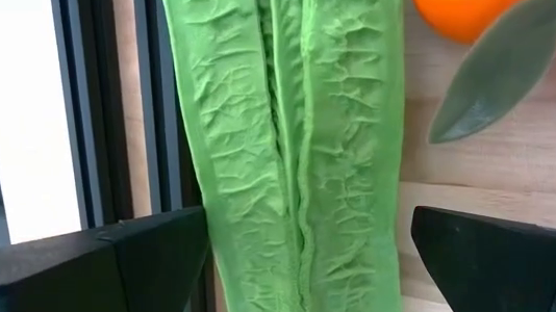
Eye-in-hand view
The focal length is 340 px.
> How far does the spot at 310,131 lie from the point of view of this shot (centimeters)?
approx. 9.3 centimeters
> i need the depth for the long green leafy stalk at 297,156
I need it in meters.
approx. 0.095 meters
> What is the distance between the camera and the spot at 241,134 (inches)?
approx. 3.7 inches
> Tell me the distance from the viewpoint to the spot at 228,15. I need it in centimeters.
approx. 8.7 centimeters
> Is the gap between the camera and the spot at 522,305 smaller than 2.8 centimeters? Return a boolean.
false
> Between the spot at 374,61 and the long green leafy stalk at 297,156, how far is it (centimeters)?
approx. 3.3 centimeters
